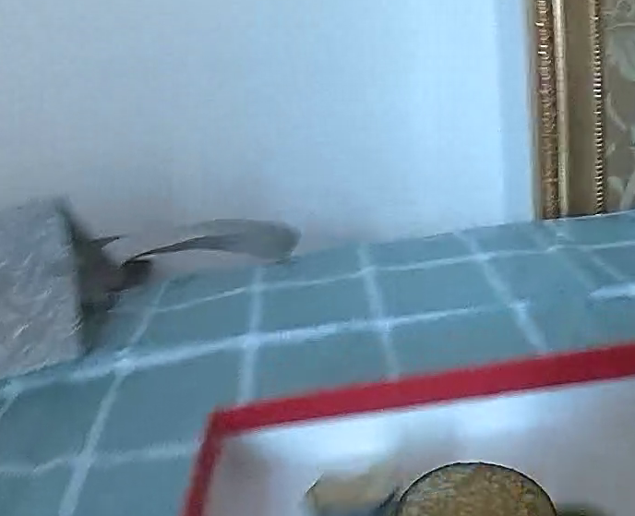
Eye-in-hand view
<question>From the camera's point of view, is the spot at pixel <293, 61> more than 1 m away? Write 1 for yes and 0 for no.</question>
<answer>0</answer>
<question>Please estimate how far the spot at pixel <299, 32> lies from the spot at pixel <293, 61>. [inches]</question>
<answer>1.2 in.</answer>
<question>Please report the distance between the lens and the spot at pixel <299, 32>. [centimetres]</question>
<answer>71.7 cm.</answer>
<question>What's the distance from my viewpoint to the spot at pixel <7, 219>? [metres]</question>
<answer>0.452 m.</answer>
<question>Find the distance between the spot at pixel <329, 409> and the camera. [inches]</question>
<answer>12.5 in.</answer>
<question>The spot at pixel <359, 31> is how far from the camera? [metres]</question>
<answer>0.720 m.</answer>
